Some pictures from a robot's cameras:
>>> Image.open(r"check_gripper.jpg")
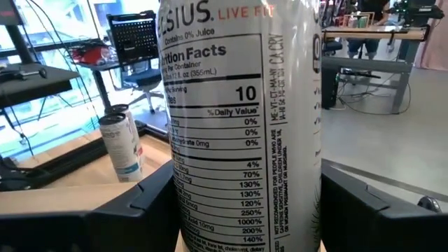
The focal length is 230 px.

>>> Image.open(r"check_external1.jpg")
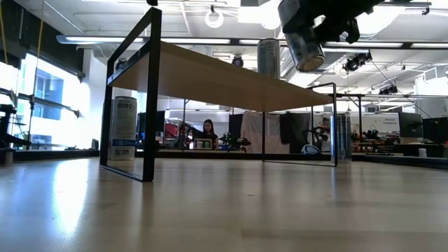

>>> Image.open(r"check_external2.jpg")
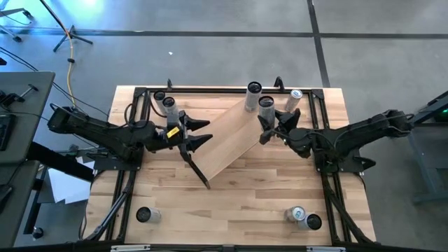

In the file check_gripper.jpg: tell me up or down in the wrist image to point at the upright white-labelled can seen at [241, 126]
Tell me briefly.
Up, toward the upright white-labelled can seen at [241, 126].
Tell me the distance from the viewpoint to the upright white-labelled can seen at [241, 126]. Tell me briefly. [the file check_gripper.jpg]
Approximately 6.4 cm.
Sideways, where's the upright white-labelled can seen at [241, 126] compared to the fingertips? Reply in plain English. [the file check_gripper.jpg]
0.7 cm left to line up with the upright white-labelled can seen at [241, 126].
